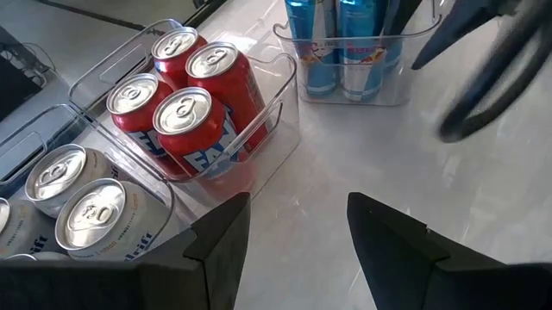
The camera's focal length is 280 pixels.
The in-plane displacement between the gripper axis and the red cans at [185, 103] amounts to 9 cm to the left and 2 cm up.
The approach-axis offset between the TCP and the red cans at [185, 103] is 15 cm.
